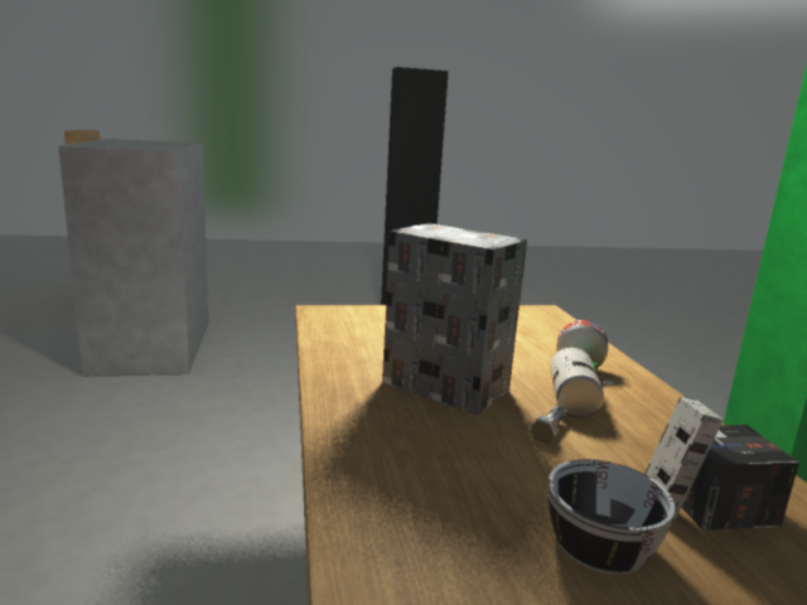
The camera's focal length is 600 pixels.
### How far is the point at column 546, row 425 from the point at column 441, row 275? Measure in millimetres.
245 millimetres

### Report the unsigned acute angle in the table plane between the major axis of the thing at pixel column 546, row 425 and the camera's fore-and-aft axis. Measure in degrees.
31 degrees

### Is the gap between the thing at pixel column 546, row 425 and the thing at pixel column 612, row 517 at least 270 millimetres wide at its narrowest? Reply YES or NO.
NO

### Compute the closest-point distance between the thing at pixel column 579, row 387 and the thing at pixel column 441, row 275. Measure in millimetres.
62 millimetres

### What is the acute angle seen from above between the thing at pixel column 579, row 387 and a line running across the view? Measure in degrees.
81 degrees

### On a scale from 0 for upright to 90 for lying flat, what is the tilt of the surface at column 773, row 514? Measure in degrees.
0 degrees

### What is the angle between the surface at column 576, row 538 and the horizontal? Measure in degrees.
77 degrees

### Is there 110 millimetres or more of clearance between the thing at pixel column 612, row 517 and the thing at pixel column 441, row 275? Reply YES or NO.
YES

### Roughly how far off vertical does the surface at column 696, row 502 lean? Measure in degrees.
0 degrees

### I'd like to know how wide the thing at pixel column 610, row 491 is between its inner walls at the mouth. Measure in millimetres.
110 millimetres

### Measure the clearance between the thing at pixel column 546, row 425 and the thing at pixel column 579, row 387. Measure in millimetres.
15 millimetres

